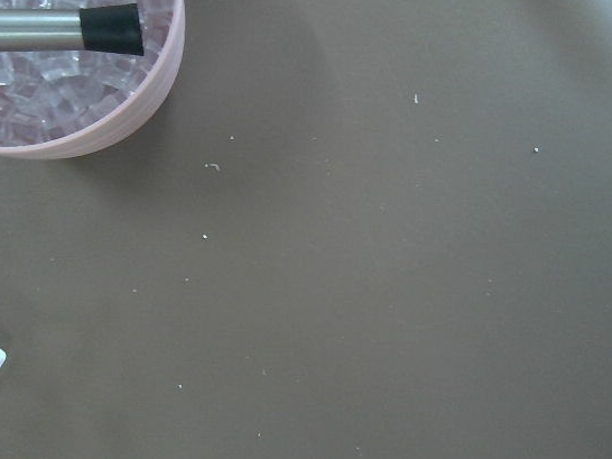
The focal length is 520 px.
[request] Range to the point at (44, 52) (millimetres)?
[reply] 363 mm.
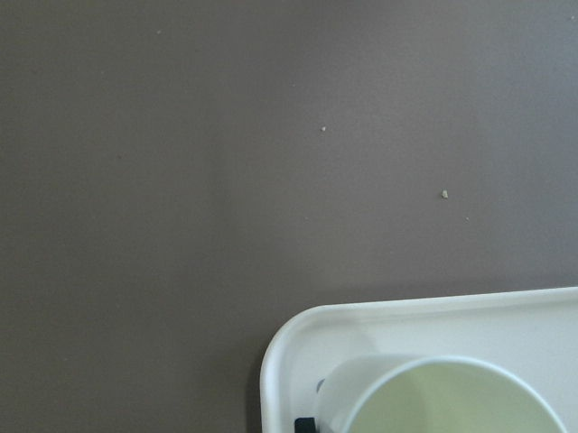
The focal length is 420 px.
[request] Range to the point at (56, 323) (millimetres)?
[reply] 195 mm.
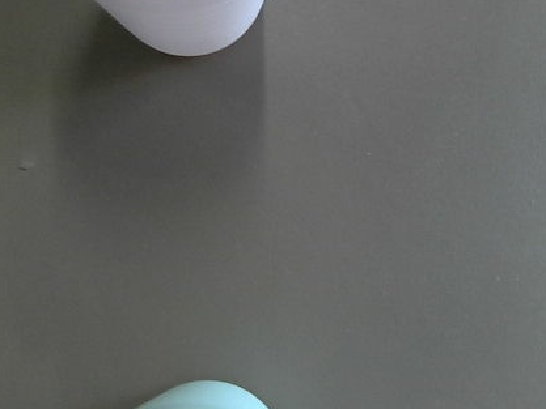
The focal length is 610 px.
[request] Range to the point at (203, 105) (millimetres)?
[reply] 226 mm.
